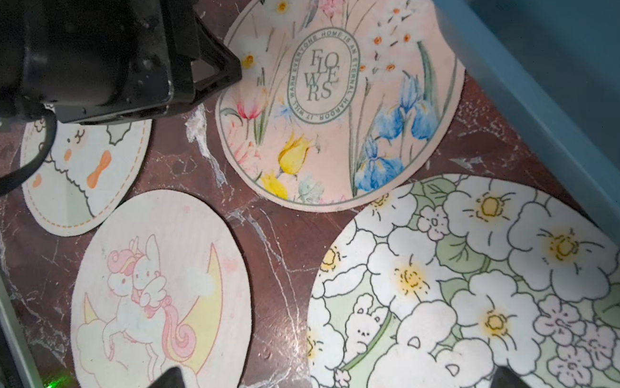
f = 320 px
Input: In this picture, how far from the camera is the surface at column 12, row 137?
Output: 0.371 meters
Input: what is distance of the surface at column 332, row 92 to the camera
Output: 0.221 meters
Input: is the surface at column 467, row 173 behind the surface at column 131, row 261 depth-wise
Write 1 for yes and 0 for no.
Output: 0
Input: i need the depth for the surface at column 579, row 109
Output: 0.154 meters
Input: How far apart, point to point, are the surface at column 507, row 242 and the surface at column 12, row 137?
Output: 0.479 meters
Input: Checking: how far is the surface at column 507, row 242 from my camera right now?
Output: 0.163 meters
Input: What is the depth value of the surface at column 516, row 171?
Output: 0.167 meters
